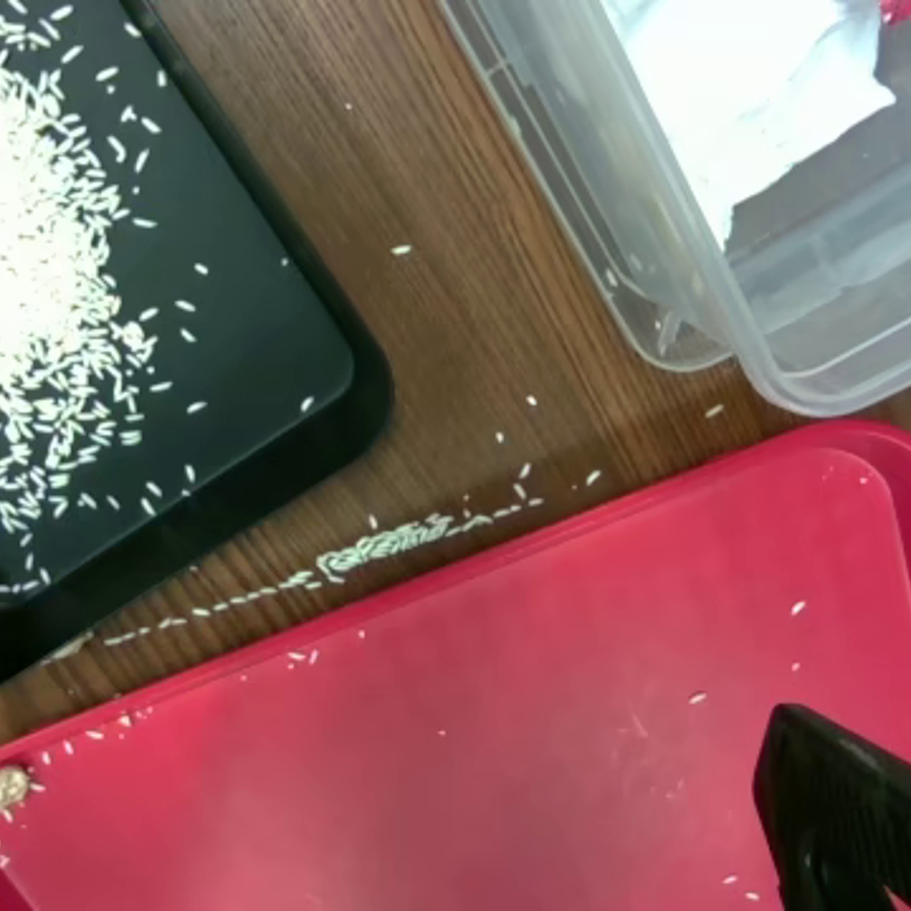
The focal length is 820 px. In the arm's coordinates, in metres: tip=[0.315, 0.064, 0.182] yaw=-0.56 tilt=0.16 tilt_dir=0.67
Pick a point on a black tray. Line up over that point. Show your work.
Black tray: at (289, 350)
Where the gripper would land: (335, 385)
Error right in the picture: about -0.015 m
Error up in the picture: about 0.012 m
Picture right, in the arm's axes = (cos(yaw), sin(yaw)) = (cos(-0.56), sin(-0.56)) = (0.847, -0.531)
Picture up, in the arm's axes = (-sin(yaw), cos(yaw)) = (0.531, 0.847)
Move = error right * picture right + error up * picture up = -0.015 * (0.847, -0.531) + 0.012 * (0.531, 0.847) = (-0.006, 0.018) m
Target = tip + move = (0.315, 0.064) + (-0.006, 0.018) = (0.309, 0.082) m
Length of the move = sqrt((-0.006)^2 + 0.018^2) = 0.019 m
Already lined up (within 0.02 m)? 0.019 < 0.02, so yes
